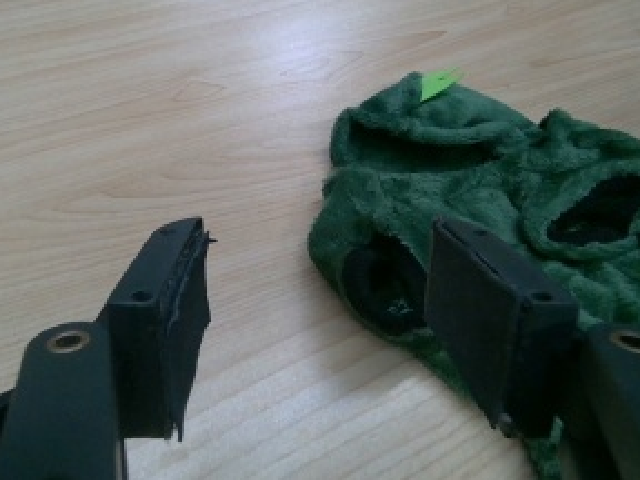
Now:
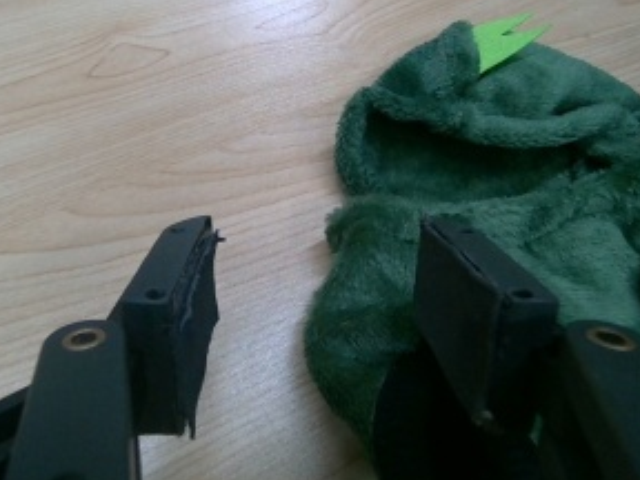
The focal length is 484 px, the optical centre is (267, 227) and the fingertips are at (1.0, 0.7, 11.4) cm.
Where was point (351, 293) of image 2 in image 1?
[336, 217]
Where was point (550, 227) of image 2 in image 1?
[461, 191]
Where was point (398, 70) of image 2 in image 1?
[372, 100]
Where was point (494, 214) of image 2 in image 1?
[425, 180]
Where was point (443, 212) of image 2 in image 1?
[393, 177]
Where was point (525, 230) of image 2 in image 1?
[445, 191]
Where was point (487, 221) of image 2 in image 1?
[420, 184]
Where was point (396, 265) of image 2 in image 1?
[363, 205]
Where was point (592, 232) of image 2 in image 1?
[487, 194]
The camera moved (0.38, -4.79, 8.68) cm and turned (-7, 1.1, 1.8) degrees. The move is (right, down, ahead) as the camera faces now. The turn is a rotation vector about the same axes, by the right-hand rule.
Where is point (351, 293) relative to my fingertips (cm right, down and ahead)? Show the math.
Same point in image 1: (336, 217)
Lens distortion: small
Corrected for the turn = (336, 217) rotated by (7, -1.1, -1.8) degrees = (326, 155)
Shift in y = 155 − 293 = -138 px
Pixels from centre = 155 − 227 = -72 px
Depth = (focal length × move down − pixels from centre × move ahead) / shift = (484 × (-4.79) − (-72) × 8.68) / (-138) = (-2318.36 − (-624.96)) / (-138) = -1693.4 / (-138) = 12.3 cm
Right of the camera = (x − centre x) × depth / focal length = (351 − 267) × 12.3 / 484 = 2.1 cm
Down from the camera = (y − centre y) × depth / focal length = (293 − 227) × 12.3 / 484 = 1.7 cm
From the fingertips = (right, down, depth) − fingertips = (2.1, 1.7, 12.3) − (1.0, 0.7, 11.4) = (1.1, 1.0, 0.9) cm
Between the fingers? maybe
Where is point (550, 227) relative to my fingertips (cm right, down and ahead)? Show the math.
Same point in image 1: (461, 191)
Lens distortion: small
Corrected for the turn = (461, 191) rotated by (7, -1.1, -1.8) degrees = (451, 125)
Shift in y = 125 − 227 = -102 px
Pixels from centre = 125 − 227 = -102 px
Depth = (focal length × move down − pixels from centre × move ahead) / shift = (484 × (-4.79) − (-102) × 8.68) / (-102) = (-2318.36 − (-885.36)) / (-102) = -1433 / (-102) = 14.0 cm
Right of the camera = (x − centre x) × depth / focal length = (550 − 267) × 14.0 / 484 = 8.2 cm
Down from the camera = (y − centre y) × depth / focal length = (227 − 227) × 14.0 / 484 = 0.0 cm
From the fingertips = (right, down, depth) − fingertips = (8.2, 0.0, 14.0) − (1.0, 0.7, 11.4) = (7.2, -0.7, 2.6) cm
Between the fingers? no
